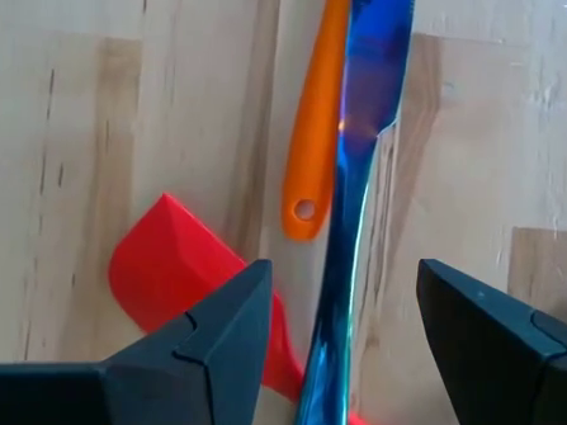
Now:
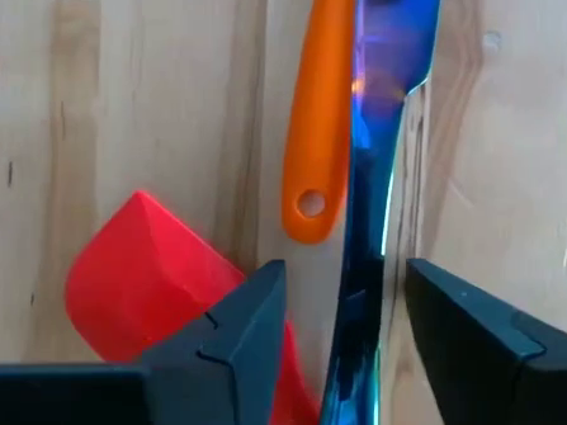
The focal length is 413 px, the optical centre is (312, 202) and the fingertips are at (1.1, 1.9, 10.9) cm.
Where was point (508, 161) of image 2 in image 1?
[456, 182]
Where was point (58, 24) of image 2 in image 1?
[106, 58]
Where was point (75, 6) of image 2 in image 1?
[121, 45]
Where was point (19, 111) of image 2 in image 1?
[71, 125]
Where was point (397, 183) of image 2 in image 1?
[371, 196]
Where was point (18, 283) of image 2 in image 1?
[63, 265]
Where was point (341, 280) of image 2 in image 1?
[324, 271]
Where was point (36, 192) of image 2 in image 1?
[81, 191]
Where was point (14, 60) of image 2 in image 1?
[69, 84]
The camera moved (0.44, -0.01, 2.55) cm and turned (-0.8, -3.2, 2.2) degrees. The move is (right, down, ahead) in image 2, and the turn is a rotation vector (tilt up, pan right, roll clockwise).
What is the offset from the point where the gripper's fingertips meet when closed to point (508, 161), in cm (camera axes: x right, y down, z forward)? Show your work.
In image 1: (456, 182)
Lens distortion: small
With the camera's turn undone = (456, 182) rotated by (0.8, 3.2, -2.2) degrees = (482, 170)
Shift in x = 482 − 508 = -26 px
Pixels from centre = 482 − 312 = 170 px
Depth = (focal length × move right − pixels from centre × move ahead) / shift = (413 × 0.44 − 170 × 2.55) / (-26) = (181.72 − 433.5) / (-26) = -251.78 / (-26) = 9.7 cm
Right of the camera = (x − centre x) × depth / focal length = (508 − 312) × 9.7 / 413 = 4.6 cm
Down from the camera = (y − centre y) × depth / focal length = (161 − 202) × 9.7 / 413 = -1.0 cm
From the fingertips = (right, down, depth) − fingertips = (4.6, -1.0, 9.7) − (1.1, 1.9, 10.9) = (3.5, -2.9, -1.2) cm
If I closed now, would that point be between the fingertips? no
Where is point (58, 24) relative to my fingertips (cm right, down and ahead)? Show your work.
In image 1: (106, 58)
Lens distortion: small
With the camera's turn undone = (106, 58) rotated by (0.8, 3.2, -2.2) degrees = (128, 63)
Shift in x = 128 − 58 = 70 px
Pixels from centre = 128 − 312 = -184 px
Depth = (focal length × move right − pixels from centre × move ahead) / shift = (413 × 0.44 − (-184) × 2.55) / 70 = (181.72 − (-469.2)) / 70 = 650.92 / 70 = 9.3 cm
Right of the camera = (x − centre x) × depth / focal length = (58 − 312) × 9.3 / 413 = -5.7 cm
Down from the camera = (y − centre y) × depth / focal length = (24 − 202) × 9.3 / 413 = -4.0 cm
From the fingertips = (right, down, depth) − fingertips = (-5.7, -4.0, 9.3) − (1.1, 1.9, 10.9) = (-6.8, -5.9, -1.6) cm
If I closed now, would that point be between the fingertips? no
